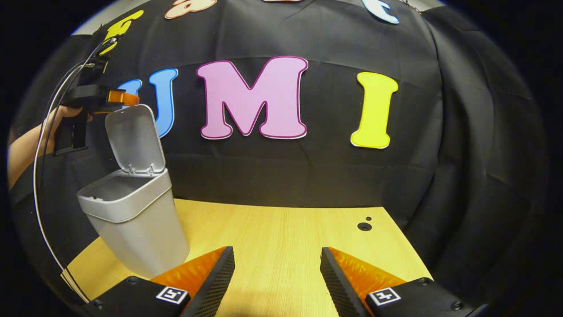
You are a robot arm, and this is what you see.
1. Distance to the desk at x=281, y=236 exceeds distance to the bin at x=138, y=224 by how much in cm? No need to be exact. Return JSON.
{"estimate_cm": 29}
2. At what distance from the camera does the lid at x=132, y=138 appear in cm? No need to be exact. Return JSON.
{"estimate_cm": 35}
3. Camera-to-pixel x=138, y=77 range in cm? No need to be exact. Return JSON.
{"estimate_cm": 46}
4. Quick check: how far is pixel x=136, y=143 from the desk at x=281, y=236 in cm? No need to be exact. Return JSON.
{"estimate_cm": 54}
